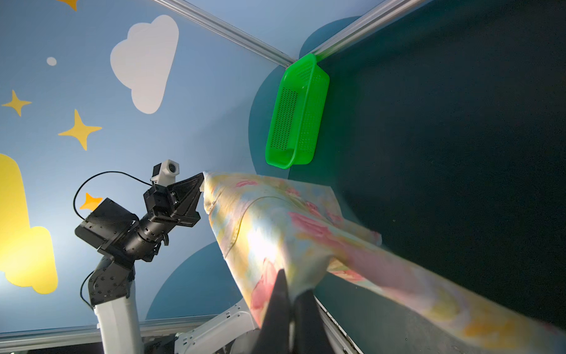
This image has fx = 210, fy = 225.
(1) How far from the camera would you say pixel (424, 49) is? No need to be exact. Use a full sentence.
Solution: The range from the camera to pixel (424, 49) is 0.42 meters.
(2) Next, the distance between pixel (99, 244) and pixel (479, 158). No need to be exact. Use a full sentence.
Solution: A straight line from pixel (99, 244) to pixel (479, 158) would be 0.66 meters long.
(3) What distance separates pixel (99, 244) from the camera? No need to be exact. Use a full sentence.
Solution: Pixel (99, 244) is at a depth of 0.40 meters.
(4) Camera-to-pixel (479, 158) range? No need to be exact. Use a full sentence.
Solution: The range from the camera to pixel (479, 158) is 0.32 meters.
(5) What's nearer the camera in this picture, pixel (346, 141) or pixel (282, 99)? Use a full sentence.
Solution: Comparing how far pixel (346, 141) and pixel (282, 99) are from the camera, the nearer is pixel (346, 141).
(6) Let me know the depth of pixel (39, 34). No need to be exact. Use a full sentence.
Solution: From the viewpoint of this photo, pixel (39, 34) is 0.54 meters away.
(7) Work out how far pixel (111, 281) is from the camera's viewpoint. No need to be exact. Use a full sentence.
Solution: The camera is separated from pixel (111, 281) by 0.40 meters.
